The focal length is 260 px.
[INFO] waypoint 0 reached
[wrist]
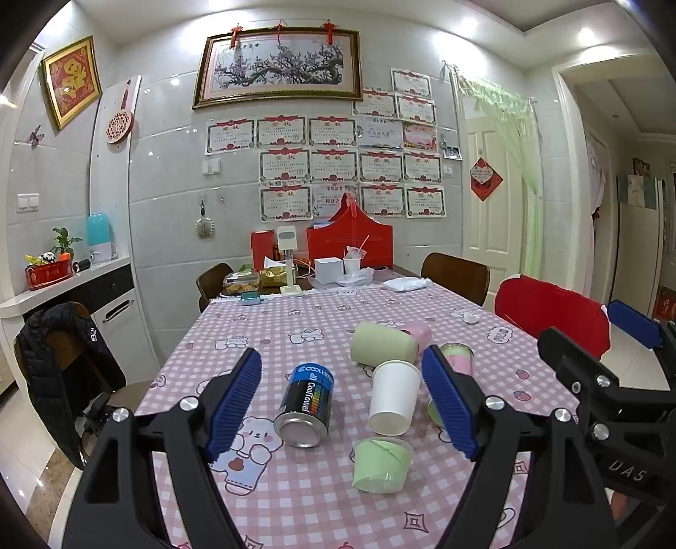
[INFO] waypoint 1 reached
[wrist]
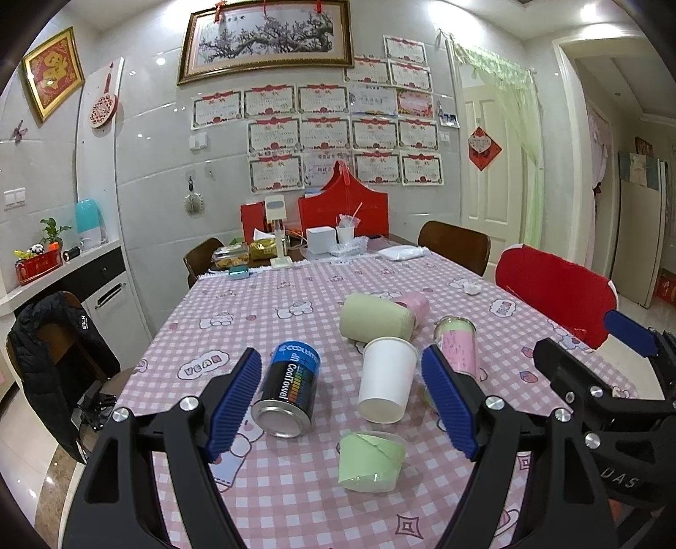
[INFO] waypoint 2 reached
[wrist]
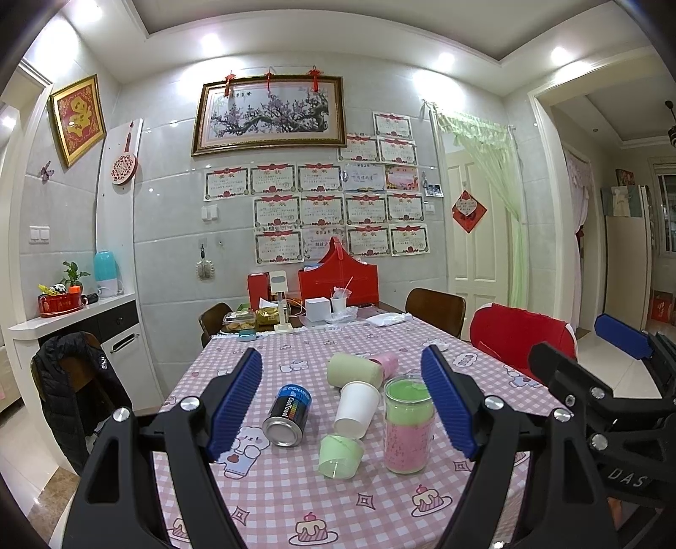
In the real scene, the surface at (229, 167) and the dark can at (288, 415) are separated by 144.2 cm, point to point.
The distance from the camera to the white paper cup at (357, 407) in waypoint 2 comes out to 38.0 cm.
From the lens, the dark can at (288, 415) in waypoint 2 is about 35.3 cm away.
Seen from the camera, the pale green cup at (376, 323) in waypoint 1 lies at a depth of 38.0 cm.
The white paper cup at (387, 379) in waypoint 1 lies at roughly 26.3 cm from the camera.
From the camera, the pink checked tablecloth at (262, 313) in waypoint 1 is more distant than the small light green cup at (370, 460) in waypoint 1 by 36.9 cm.
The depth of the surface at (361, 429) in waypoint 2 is 35.7 cm.
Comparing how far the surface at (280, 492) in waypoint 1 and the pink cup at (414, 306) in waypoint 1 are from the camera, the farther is the pink cup at (414, 306) in waypoint 1.
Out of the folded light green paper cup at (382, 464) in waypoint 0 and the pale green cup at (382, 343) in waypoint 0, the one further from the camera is the pale green cup.
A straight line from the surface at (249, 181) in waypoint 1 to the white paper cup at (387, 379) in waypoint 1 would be 122.3 cm long.
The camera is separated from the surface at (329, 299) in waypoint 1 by 59.2 cm.
